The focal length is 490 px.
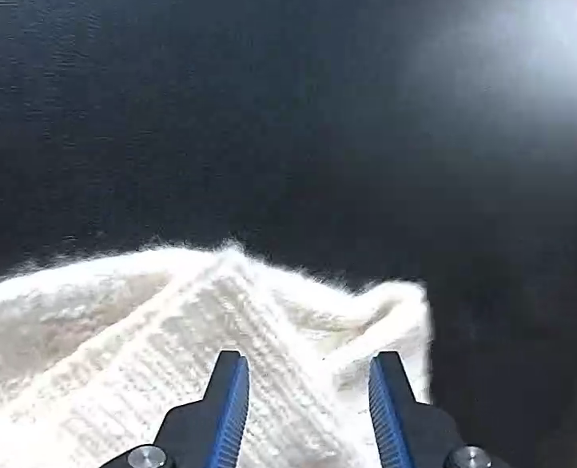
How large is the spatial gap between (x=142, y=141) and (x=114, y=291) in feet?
0.182

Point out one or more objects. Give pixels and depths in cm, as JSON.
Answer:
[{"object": "table", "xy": [159, 36], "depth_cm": 17.4}, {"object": "sweater", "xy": [15, 419], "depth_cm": 13.2}]

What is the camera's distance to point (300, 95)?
20.3cm

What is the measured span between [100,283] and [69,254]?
0.017m

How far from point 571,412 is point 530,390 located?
0.067m

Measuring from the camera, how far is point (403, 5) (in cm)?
23.2

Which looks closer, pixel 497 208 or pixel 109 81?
pixel 109 81

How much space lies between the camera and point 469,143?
0.819ft

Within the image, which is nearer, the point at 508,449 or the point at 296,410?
the point at 296,410

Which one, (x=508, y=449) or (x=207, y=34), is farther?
(x=508, y=449)

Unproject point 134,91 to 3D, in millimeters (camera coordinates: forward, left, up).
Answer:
(170, 57, 52)

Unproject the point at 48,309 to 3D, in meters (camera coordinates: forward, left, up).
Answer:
(0.144, 0.078, -0.024)

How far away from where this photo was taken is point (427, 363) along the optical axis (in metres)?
0.228

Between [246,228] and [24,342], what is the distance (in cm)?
9.3

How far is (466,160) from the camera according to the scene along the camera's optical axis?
248 millimetres

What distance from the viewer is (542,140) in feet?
0.929

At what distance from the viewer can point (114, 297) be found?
15.3 centimetres

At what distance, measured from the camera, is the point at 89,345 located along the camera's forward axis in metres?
0.147
